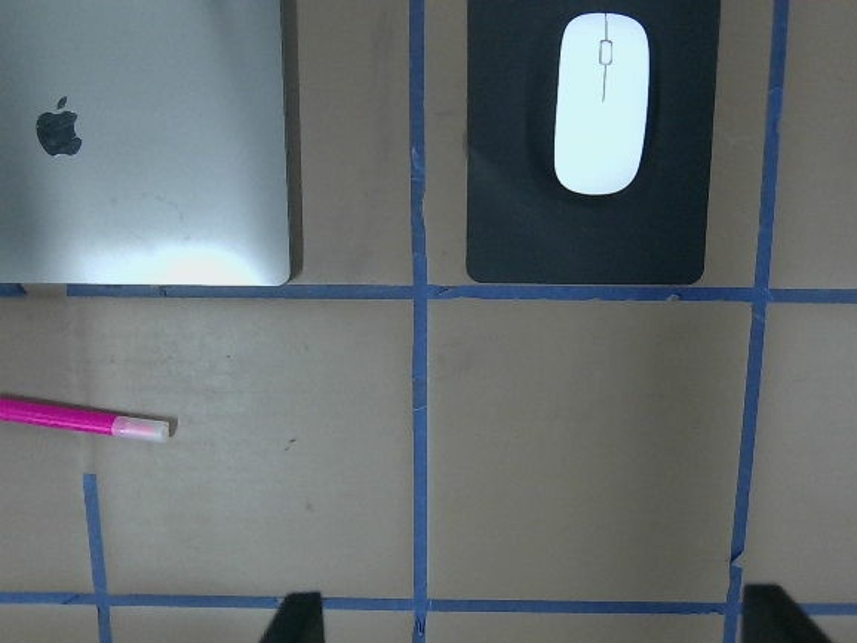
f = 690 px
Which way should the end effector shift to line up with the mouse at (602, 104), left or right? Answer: right
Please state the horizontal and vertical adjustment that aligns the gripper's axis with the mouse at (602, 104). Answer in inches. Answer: The gripper should go 2.7 inches right and 7.3 inches up.
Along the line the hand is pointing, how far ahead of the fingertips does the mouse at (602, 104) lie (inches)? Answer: That'd be 12.0 inches.
